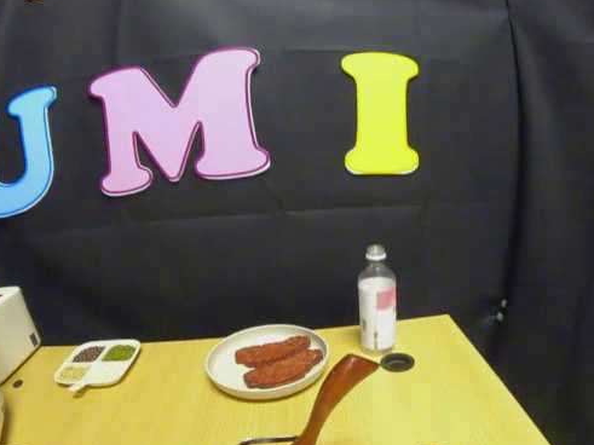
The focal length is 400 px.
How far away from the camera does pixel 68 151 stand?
72.7 centimetres

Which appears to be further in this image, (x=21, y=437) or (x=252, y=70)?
(x=252, y=70)

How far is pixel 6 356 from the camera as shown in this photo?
589mm

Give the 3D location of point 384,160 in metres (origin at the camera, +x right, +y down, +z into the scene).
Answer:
(0.176, -0.149, 0.774)

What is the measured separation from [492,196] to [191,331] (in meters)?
0.767

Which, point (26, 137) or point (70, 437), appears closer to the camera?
point (70, 437)

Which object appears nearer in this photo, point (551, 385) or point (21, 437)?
point (21, 437)

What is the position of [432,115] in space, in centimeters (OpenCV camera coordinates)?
(28.1, -26.8, 76.4)

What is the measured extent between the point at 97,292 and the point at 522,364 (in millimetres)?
1033

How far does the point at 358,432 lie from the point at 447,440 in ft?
0.360

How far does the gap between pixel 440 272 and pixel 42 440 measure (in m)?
0.867

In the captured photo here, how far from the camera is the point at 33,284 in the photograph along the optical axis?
2.513 ft

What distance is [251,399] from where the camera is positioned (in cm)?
49.6

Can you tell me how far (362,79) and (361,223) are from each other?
34.4 centimetres

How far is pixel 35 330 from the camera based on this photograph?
2.362 ft

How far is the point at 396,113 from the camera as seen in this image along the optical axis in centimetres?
75.9

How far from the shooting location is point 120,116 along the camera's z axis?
724 millimetres

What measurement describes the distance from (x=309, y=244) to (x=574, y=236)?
0.565m

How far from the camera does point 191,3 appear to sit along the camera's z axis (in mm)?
691

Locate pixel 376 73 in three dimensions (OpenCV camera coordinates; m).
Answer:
(0.159, -0.359, 0.742)

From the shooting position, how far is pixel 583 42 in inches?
22.04
